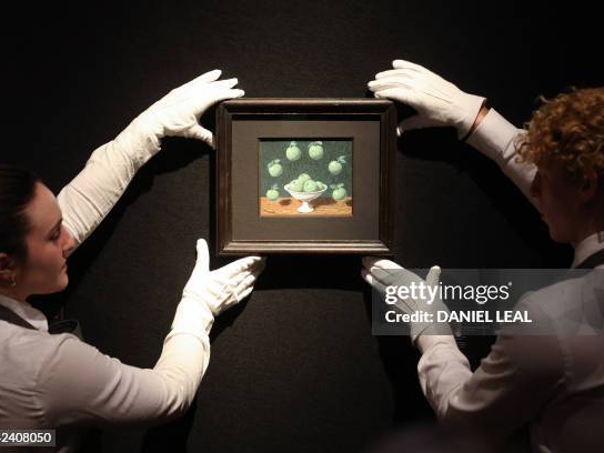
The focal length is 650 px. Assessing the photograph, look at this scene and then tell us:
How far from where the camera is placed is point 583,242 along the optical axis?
1136mm

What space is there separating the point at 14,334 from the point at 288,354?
0.69 metres

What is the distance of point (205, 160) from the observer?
1.61 m

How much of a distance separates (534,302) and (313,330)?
2.18ft

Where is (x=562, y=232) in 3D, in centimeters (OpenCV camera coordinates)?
(47, 1, 117)

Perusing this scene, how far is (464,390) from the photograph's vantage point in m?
1.22

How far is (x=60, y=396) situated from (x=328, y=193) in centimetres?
74

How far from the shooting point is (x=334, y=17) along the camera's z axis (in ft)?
5.12

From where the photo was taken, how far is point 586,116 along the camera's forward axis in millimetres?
1110

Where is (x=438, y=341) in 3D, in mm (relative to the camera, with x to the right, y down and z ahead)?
(308, 260, 1474)

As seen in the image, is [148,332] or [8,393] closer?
[8,393]

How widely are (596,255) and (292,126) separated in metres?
0.74

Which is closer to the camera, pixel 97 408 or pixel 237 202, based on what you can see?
pixel 97 408

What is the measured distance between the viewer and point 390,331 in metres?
1.63

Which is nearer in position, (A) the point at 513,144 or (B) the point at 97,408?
(B) the point at 97,408

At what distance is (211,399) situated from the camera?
1.66 m

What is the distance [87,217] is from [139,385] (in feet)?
1.56

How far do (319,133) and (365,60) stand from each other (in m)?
0.22

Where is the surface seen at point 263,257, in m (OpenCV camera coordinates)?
(-0.09, 0.07, 1.60)

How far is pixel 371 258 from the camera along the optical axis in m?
1.59

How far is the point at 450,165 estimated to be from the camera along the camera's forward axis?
5.28 feet
